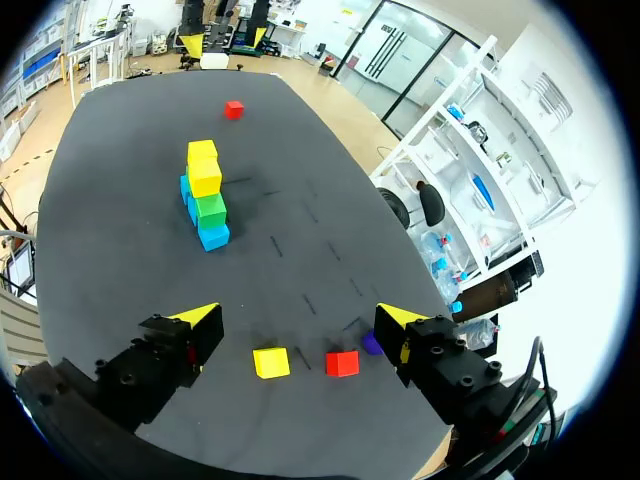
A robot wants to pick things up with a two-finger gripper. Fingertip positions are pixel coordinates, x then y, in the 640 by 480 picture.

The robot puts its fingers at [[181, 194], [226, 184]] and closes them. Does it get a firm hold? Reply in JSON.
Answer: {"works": true}

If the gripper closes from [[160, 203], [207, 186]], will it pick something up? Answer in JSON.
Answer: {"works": false, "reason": "finger_hits_object"}

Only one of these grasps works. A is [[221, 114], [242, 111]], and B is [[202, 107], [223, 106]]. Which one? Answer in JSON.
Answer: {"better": "A", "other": "misses"}

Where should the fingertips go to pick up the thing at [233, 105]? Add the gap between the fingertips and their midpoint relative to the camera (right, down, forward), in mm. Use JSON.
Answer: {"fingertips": [[221, 111], [243, 113]], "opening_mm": 51, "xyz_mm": [-159, -261, 384]}

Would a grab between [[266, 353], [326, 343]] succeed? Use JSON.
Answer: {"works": false, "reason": "finger_hits_object"}

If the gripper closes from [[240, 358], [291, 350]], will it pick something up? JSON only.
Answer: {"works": true}

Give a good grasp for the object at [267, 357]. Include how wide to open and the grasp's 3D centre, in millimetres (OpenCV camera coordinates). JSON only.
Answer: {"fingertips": [[245, 364], [289, 357]], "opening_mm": 52, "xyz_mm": [-42, 142, 201]}

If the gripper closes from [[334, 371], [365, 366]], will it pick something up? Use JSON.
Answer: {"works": false, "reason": "finger_hits_object"}

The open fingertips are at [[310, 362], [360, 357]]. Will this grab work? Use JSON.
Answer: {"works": true}

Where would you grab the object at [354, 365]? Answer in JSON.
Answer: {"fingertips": [[320, 384], [353, 343]]}

